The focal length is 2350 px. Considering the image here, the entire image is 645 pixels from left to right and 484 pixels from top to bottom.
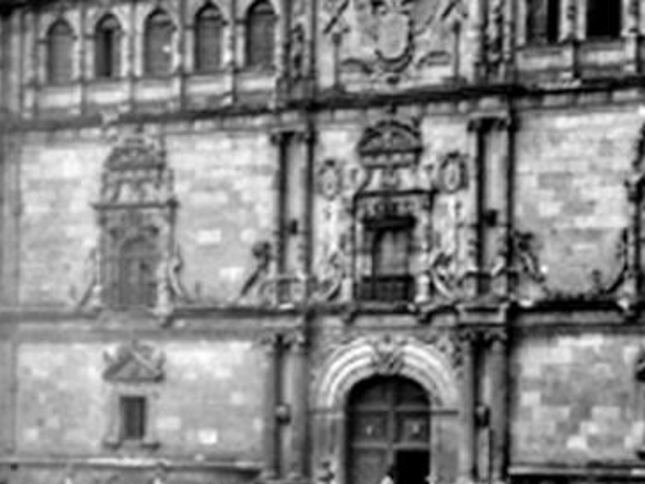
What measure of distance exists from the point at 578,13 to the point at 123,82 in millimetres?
11566

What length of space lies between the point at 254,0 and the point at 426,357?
906 cm

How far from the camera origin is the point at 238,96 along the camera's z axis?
52.5m

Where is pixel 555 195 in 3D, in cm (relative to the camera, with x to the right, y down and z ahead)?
(480, -95, 4834)

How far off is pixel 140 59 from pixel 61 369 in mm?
7385

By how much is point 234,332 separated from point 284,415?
2279mm

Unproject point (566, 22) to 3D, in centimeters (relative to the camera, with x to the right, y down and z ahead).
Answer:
(502, -453, 4828)

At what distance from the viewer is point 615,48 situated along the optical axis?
156ft

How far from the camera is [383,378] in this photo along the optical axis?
50618mm

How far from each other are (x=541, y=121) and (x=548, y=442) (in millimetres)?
6605

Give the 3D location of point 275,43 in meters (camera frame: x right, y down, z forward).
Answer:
(-1.04, -4.41, 52.24)

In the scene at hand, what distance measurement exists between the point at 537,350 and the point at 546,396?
973 mm

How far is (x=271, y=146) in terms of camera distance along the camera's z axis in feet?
170

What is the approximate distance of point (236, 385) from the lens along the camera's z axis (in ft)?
171

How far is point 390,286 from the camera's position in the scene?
50.5 metres

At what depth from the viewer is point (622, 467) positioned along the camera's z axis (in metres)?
47.0

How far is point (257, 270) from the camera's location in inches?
2040

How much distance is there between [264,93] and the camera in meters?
52.2
